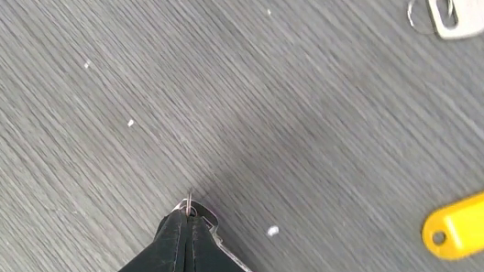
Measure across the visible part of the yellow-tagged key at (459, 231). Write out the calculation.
True size ≈ 2.2 cm
Endpoints: (449, 205), (468, 255)
Size in pixels = √((468 − 449)² + (255 − 205)²) = 53 px
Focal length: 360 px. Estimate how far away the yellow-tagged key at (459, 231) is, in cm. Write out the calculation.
Distance = focal length × true size / size in pixels = 360 × 2.2 / 53 = 14.9 cm
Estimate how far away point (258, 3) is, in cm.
15.6
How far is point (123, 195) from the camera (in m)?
0.165
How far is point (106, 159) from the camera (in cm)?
16.6
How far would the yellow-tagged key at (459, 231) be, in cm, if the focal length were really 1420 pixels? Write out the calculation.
Distance = focal length × true size / size in pixels = 1420 × 2.2 / 53 = 58.9 cm
